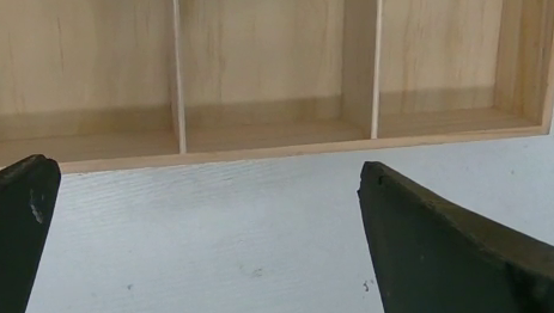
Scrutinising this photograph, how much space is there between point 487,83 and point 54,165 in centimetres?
30.2

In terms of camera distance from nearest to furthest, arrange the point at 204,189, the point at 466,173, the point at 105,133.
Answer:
the point at 105,133 → the point at 204,189 → the point at 466,173

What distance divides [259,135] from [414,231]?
0.664ft

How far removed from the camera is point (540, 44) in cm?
32.0

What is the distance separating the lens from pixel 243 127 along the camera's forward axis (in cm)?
32.1

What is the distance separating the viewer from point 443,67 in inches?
13.68

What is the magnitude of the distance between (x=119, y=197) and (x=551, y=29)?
0.910 feet

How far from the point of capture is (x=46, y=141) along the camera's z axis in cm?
28.9

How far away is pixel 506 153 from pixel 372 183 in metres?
0.281

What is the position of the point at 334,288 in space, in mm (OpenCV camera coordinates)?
(40, 94, 386)

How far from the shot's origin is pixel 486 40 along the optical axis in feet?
1.145

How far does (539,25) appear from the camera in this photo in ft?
1.047

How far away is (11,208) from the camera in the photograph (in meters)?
0.115

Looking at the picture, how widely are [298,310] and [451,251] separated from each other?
0.305 metres

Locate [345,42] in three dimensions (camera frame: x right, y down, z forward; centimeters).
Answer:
(4.2, -7.1, 32.1)

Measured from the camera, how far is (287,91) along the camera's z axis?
32.6 cm

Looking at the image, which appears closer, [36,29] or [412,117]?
[36,29]

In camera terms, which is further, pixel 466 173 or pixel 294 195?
pixel 466 173

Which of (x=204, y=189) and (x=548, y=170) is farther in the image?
(x=548, y=170)

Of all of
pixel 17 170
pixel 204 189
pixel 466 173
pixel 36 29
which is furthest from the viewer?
pixel 466 173

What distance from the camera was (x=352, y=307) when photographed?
395 millimetres

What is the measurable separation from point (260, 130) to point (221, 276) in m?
0.112

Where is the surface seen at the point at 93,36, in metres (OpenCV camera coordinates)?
(-0.105, -0.069, 0.285)
